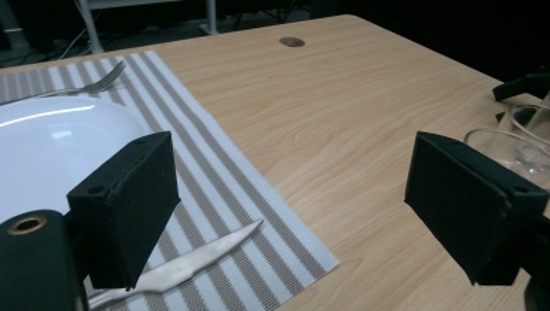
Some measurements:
Judging from the image, how far is point (31, 216) from the silver knife at (194, 262)? Report lengths in mm.
185 mm

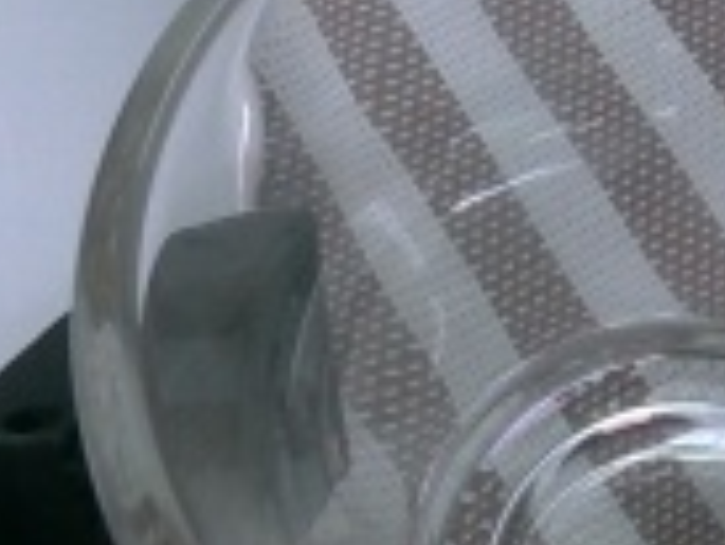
Judging from the image, how far is point (18, 272) from point (13, 473)? Report lengths in mm.
89 mm

